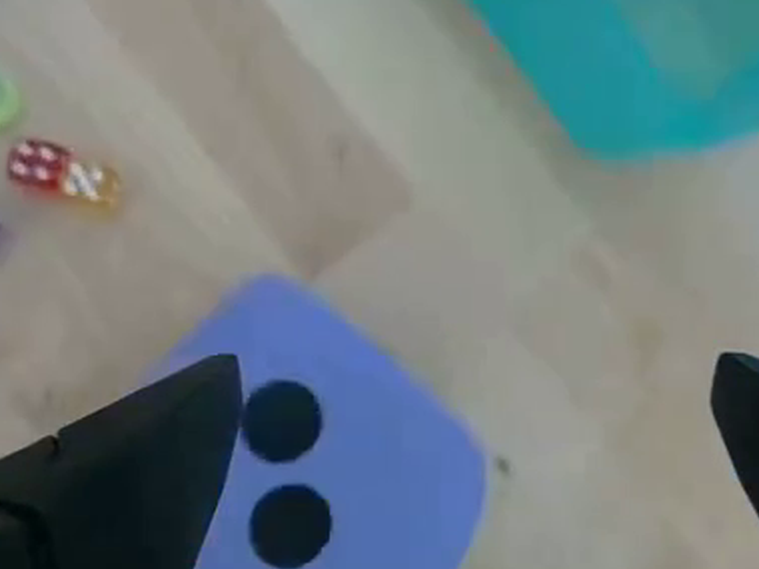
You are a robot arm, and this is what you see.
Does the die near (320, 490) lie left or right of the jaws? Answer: Left
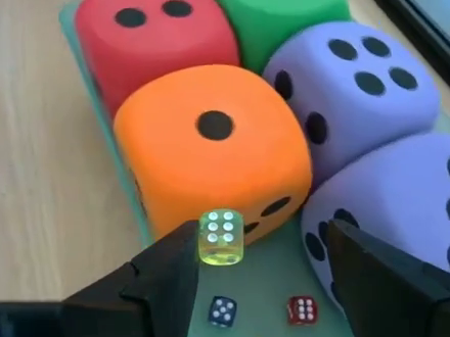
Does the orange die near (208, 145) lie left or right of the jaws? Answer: Left
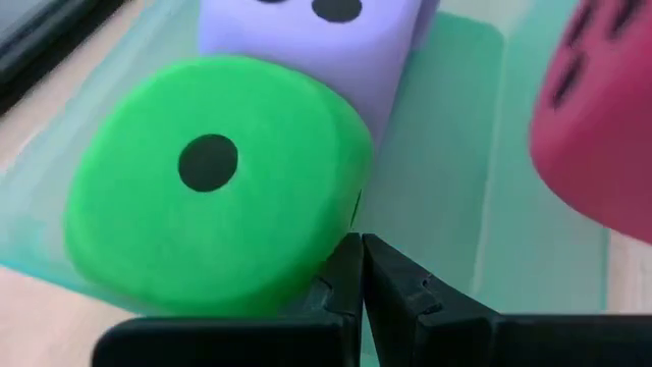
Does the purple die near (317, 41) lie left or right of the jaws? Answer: Left
